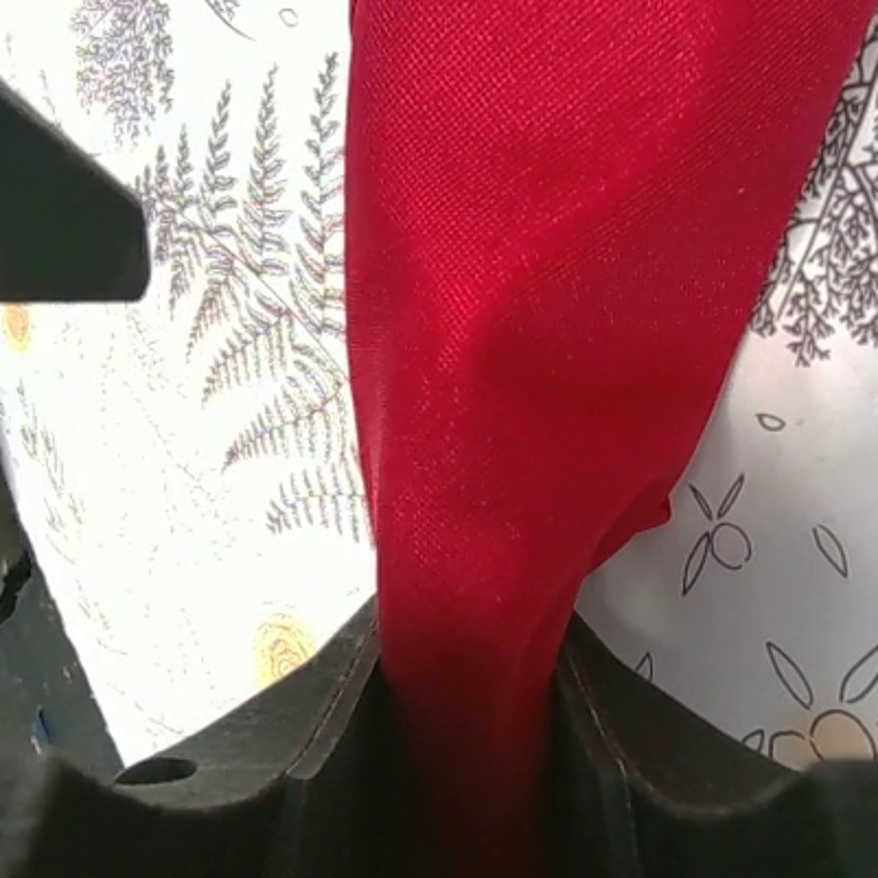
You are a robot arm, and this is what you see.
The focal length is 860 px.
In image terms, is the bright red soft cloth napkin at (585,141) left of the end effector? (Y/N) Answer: N
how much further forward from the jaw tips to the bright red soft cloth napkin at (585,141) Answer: around 0.01 m
